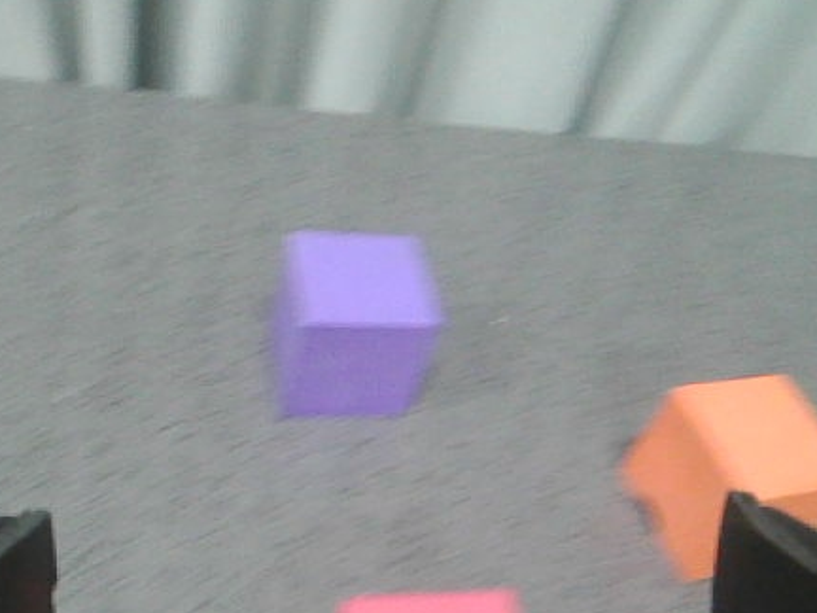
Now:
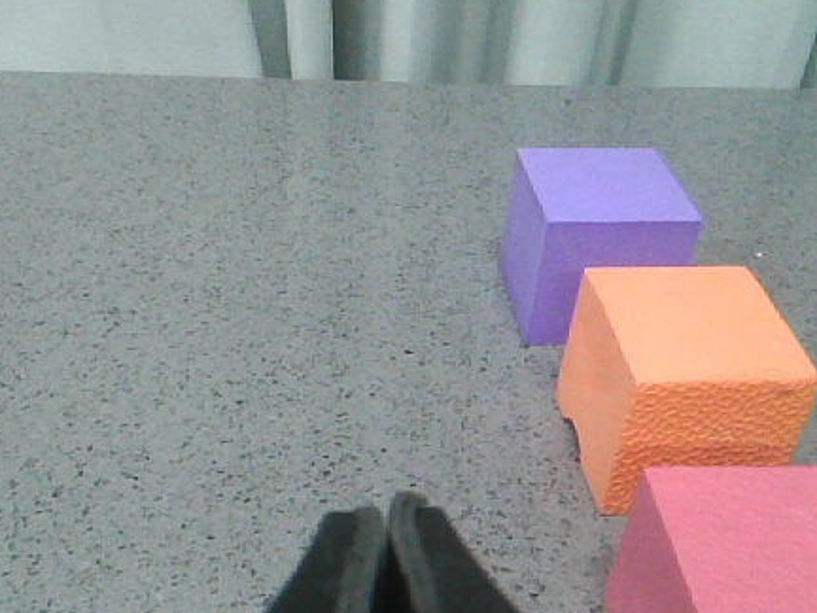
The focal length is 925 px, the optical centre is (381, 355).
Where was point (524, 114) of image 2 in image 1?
[315, 147]
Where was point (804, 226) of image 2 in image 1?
[545, 291]
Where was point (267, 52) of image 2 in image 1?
[60, 52]
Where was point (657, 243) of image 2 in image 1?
[395, 344]
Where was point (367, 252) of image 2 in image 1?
[143, 308]
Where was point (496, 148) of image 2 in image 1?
[282, 187]
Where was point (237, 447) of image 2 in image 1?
out of view
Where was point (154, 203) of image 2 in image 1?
out of view
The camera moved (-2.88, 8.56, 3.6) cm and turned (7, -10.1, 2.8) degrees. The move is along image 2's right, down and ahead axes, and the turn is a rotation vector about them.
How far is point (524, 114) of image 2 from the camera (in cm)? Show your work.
Same point in image 1: (315, 147)
Lens distortion: small
Without the rotation = (315, 147) rotated by (-7, 10.1, -2.8) degrees = (471, 262)
Parallax in y = 262 - 114 = 148 px
Pixels from centre = 262 - 355 = -93 px
Depth = (focal length * move down - pixels from centre * move ahead) / parallax = (925 * 8.56 - (-93) * 3.6) / 148 = (7918 - (-334.8)) / 148 = 8252.8 / 148 = 55.8 cm
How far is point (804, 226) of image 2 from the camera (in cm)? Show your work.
Same point in image 1: (545, 291)
Lens distortion: small
Without the rotation = (545, 291) rotated by (-7, 10.1, -2.8) degrees = (719, 392)
Parallax in y = 392 - 226 = 166 px
Pixels from centre = 392 - 355 = 37 px
Depth = (focal length * move down - pixels from centre * move ahead) / parallax = (925 * 8.56 - 37 * 3.6) / 166 = (7918 - 133.2) / 166 = 7784.8 / 166 = 46.9 cm
